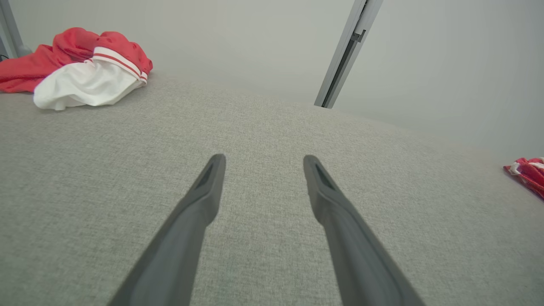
| camera distance difference the spot at x=314, y=92 vs the spot at x=260, y=152 (m) | 0.453 |
| d_depth(the spot at x=369, y=52, the spot at x=66, y=166) (m) | 0.451 |
| nearer the camera, the spot at x=159, y=185 or the spot at x=367, y=205 | spot at x=159, y=185 |
| the spot at x=408, y=271 z-depth (m) | 0.171 |
